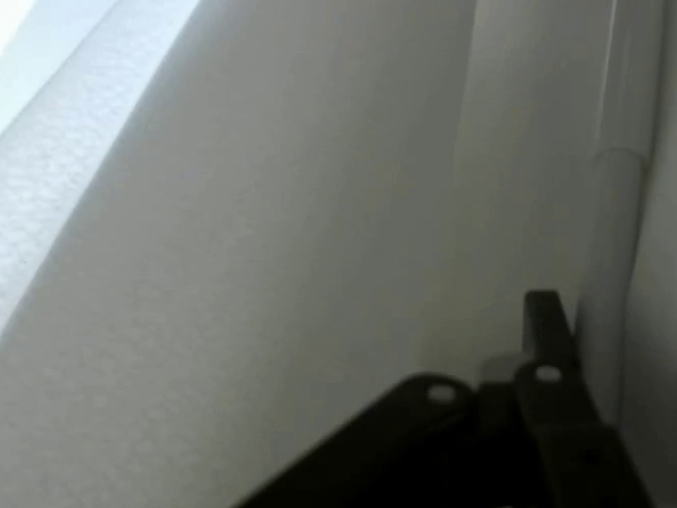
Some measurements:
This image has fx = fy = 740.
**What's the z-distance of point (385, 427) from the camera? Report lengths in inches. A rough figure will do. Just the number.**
4

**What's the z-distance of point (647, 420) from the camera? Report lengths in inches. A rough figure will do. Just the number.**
5

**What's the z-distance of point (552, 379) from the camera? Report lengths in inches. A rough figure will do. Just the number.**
5

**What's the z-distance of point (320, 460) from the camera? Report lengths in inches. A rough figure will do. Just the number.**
4

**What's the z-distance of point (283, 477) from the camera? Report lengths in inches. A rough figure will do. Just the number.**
4

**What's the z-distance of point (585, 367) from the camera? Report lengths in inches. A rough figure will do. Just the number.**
6

